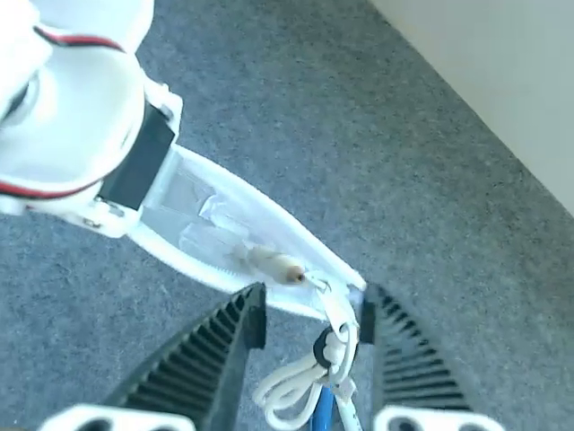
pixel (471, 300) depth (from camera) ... 36.2 cm.
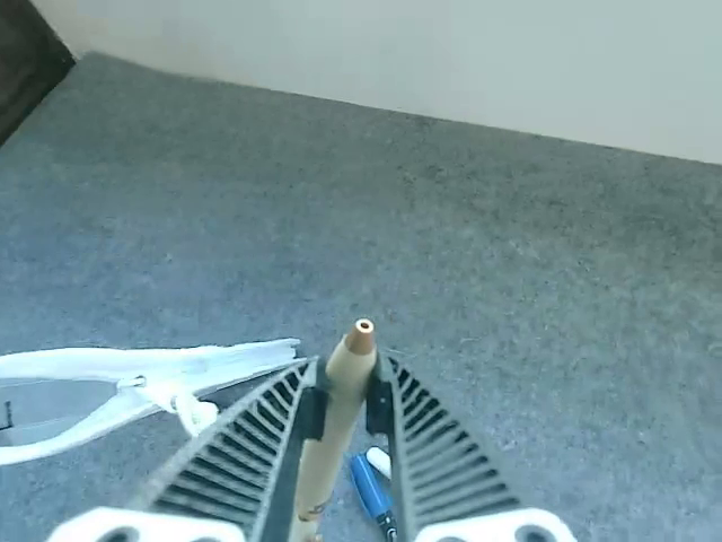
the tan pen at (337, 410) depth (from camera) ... 13.2 cm.
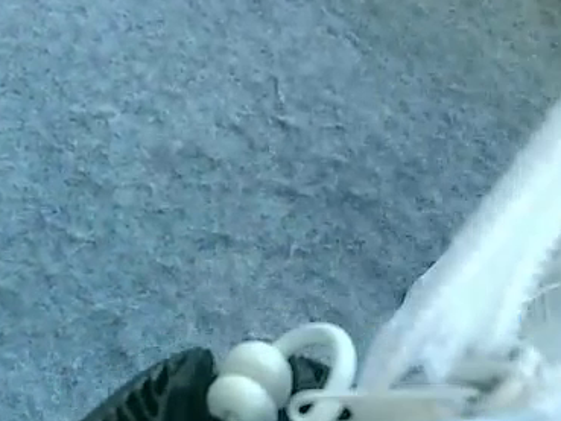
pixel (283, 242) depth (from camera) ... 26.1 cm.
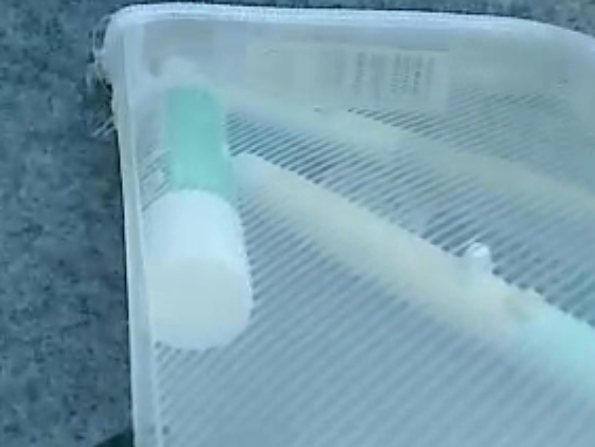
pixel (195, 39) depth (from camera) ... 23.9 cm.
